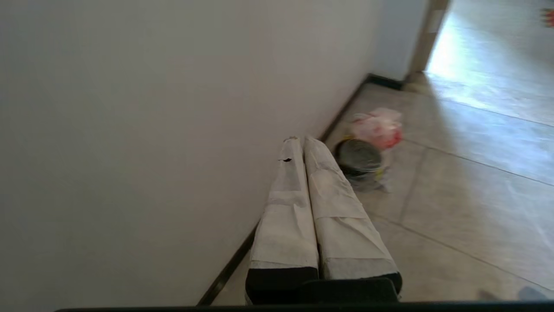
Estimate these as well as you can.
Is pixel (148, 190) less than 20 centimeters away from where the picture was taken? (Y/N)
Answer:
N.
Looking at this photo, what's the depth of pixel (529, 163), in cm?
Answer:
It's 103.0 centimeters away.
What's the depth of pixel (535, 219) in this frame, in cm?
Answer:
Maybe 86.9 centimeters.
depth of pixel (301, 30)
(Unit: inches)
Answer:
Looks like 26.9 inches.
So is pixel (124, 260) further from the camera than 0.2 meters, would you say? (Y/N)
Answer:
Y.
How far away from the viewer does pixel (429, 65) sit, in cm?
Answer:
About 156.5 centimeters from the camera.
